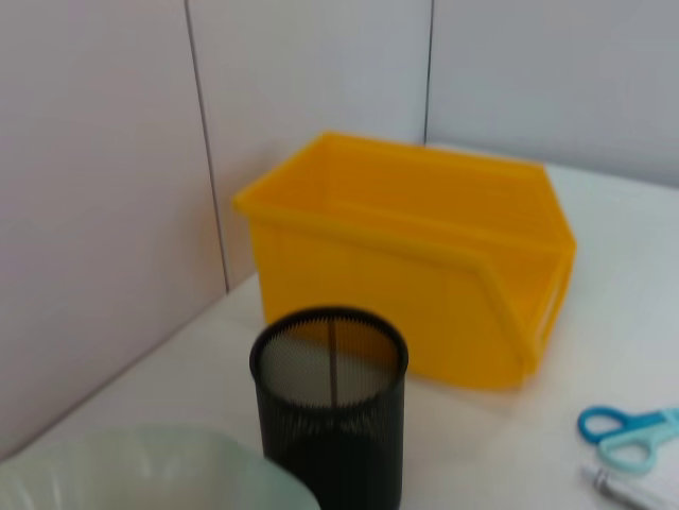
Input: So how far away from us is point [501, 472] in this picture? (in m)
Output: 0.395
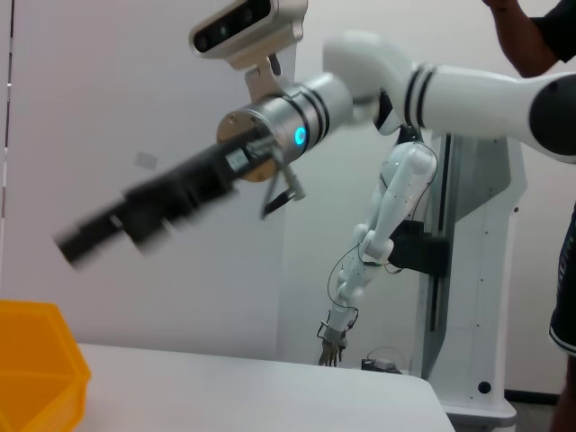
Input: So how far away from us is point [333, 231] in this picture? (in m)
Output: 2.575
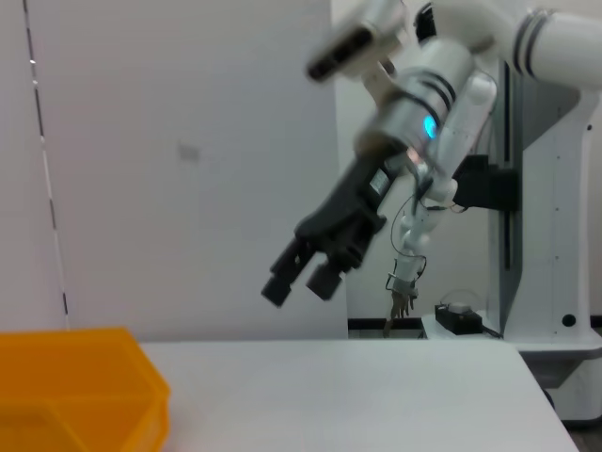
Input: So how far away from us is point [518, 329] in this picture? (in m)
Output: 1.946
